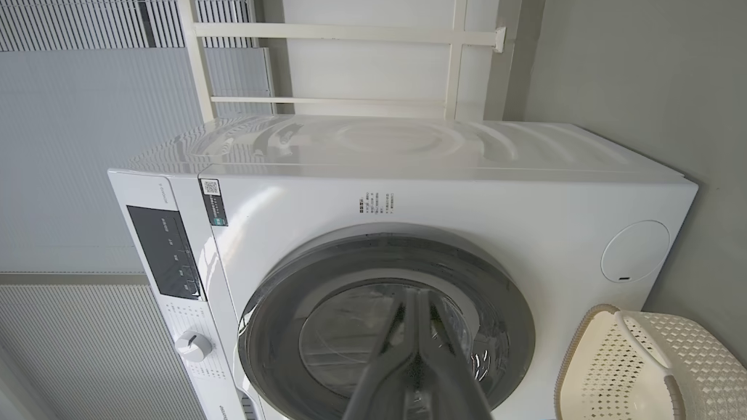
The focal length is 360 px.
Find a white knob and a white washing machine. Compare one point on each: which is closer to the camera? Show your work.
White knob: pixel (192, 344), depth ~ 53.8 cm
White washing machine: pixel (299, 214), depth ~ 45.0 cm
Depths: 45.0 < 53.8
Answer: white washing machine
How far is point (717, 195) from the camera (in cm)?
44.8
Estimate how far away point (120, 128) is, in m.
1.092
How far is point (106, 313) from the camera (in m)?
1.384
